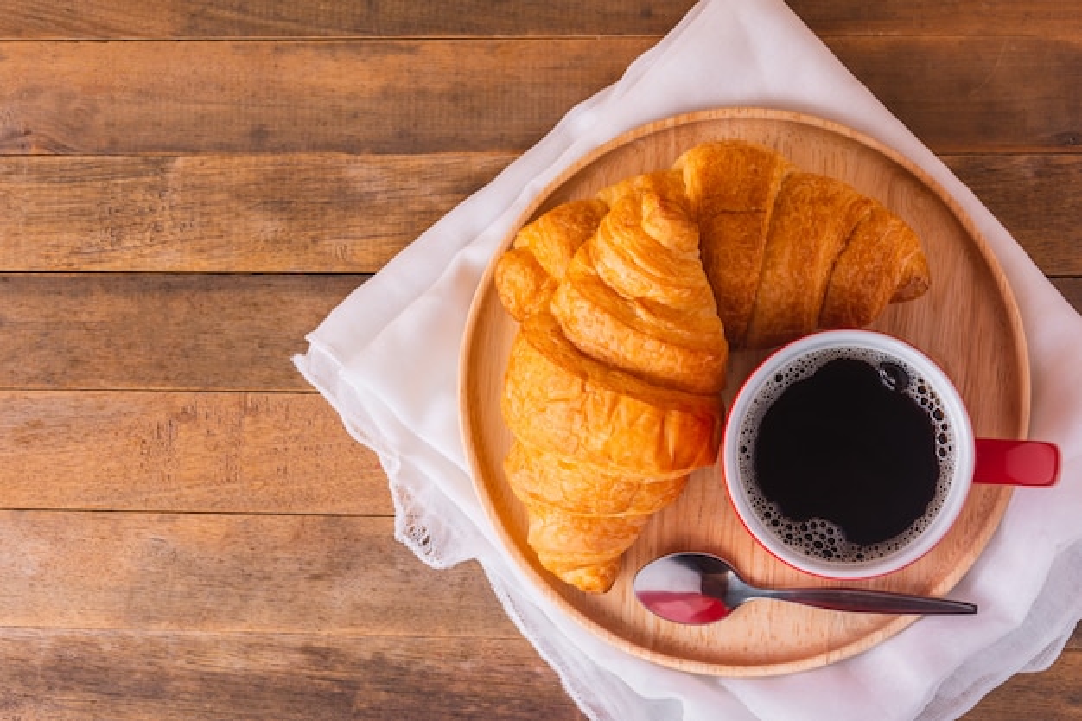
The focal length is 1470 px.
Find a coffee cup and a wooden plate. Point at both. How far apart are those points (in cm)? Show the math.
Coffee cup: at (859, 453), depth ≈ 51.6 cm
Wooden plate: at (704, 509), depth ≈ 55.0 cm
Difference across the image ≈ 5.6 cm
Depth difference = 55.0 - 51.6 = 3.4 cm
Total distance = √(difference across the image² + depth difference²) = √(5.6² + 3.4²) = 6.6 cm
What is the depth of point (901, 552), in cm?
49.0
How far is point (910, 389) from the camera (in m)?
0.503
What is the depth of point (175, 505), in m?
0.664
